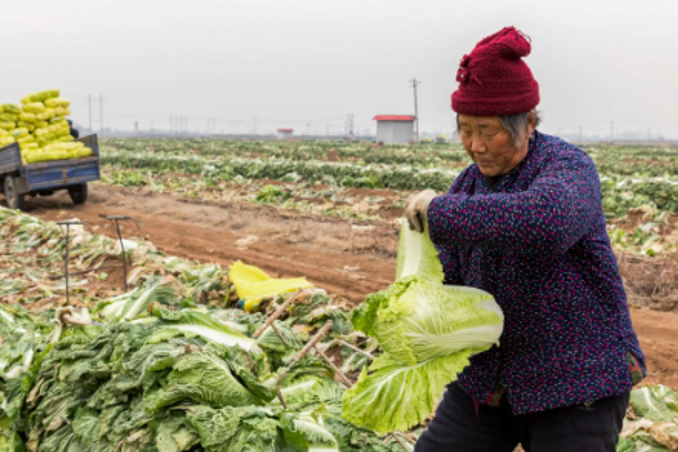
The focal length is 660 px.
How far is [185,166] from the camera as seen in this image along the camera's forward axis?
27.3 meters

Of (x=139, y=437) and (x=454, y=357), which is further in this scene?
(x=139, y=437)

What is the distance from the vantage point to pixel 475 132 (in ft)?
6.90

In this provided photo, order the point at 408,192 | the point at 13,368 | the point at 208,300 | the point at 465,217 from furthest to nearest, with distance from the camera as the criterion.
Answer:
1. the point at 408,192
2. the point at 208,300
3. the point at 13,368
4. the point at 465,217

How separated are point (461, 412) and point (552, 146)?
994 mm

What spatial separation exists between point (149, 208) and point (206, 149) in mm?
32252

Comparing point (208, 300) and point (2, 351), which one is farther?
point (208, 300)

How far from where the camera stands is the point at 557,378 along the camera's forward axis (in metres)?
2.05

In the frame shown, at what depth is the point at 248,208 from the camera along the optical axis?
631 inches

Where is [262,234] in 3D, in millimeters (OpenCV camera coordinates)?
(-1509, 166, 12950)

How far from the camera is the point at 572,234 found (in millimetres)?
1871

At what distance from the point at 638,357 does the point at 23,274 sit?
28.0 feet

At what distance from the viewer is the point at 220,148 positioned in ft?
168

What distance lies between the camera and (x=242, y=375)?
125 inches

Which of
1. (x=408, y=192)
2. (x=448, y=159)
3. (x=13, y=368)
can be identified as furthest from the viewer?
(x=448, y=159)

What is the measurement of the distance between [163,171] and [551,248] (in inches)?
1056

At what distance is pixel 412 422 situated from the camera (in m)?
2.22

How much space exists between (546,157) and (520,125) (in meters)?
0.13

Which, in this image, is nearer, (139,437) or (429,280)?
(429,280)

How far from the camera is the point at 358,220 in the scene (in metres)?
14.0

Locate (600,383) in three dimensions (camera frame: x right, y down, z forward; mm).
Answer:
(791, 477, 2023)

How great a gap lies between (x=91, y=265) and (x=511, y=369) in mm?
8215

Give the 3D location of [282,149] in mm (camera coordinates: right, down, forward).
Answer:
(-4115, -5493, 47765)
